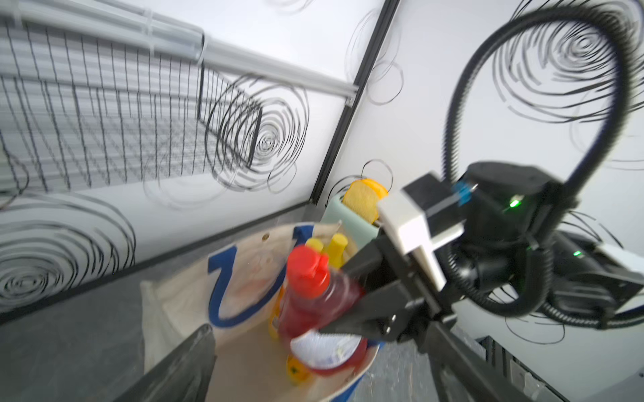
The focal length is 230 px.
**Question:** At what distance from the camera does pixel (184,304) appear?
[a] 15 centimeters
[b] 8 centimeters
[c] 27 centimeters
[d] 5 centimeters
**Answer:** c

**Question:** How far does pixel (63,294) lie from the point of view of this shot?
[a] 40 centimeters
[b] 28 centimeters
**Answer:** a

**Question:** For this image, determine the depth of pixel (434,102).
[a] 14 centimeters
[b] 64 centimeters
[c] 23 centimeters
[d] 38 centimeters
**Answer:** b

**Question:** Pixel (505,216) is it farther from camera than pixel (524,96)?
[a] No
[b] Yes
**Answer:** a

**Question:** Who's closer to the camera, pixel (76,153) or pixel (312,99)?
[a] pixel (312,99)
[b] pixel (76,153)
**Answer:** b

